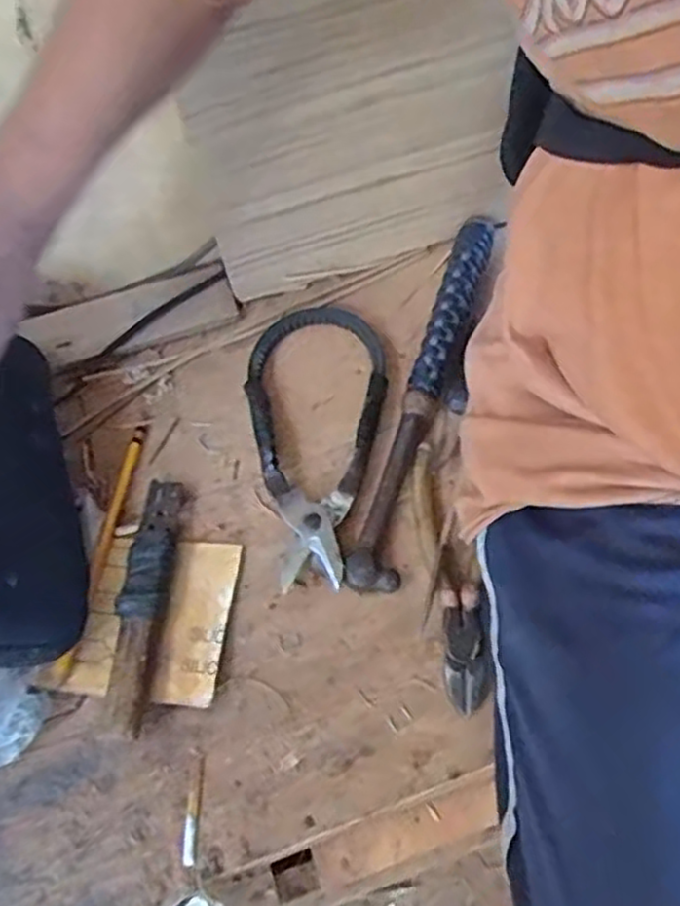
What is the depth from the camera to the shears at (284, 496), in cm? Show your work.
Edges: (317, 306), (335, 589)
Actual size across the line of sight ≈ 19.4 cm
Size in the image = √((335 - 317)² + (589 - 306)²) = 284 px
Focal length ≈ 720 px
Depth = focal length · actual size / size in the image = 720 · 19.4 / 284 = 49.2 cm
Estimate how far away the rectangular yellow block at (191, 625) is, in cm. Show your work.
Edges: (213, 542), (179, 706)
Actual size across the line of sight ≈ 10.1 cm
Size in the image = √((213 - 179)² + (706 - 542)²) = 167 px
Depth = focal length · actual size / size in the image = 720 · 10.1 / 167 = 43.5 cm
